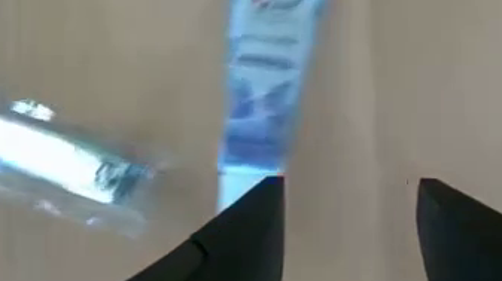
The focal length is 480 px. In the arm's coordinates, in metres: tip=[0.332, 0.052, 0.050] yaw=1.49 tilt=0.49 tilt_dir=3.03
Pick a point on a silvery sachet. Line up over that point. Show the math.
Silvery sachet: at (23, 155)
Spot straight below the gripper: (337, 190)
Error right in the picture ≈ -0.105 m
Error up in the picture ≈ 0.011 m
Picture right, in the arm's axes = (cos(yaw), sin(yaw)) = (cos(1.49), sin(1.49)) = (0.081, 0.997)
Picture up, in the arm's axes = (-sin(yaw), cos(yaw)) = (-0.997, 0.081)
Move = error right · picture right + error up · picture up = -0.105 · (0.081, 0.997) + 0.011 · (-0.997, 0.081) = (-0.019, -0.104) m
New position = tip + move = (0.332, 0.052) + (-0.019, -0.104) = (0.313, -0.052) m
Distance to move = √((-0.019)² + (-0.104)²) = 0.106 m
Lined up before the move (within 0.02 m)? 0.106 ≥ 0.02, so no
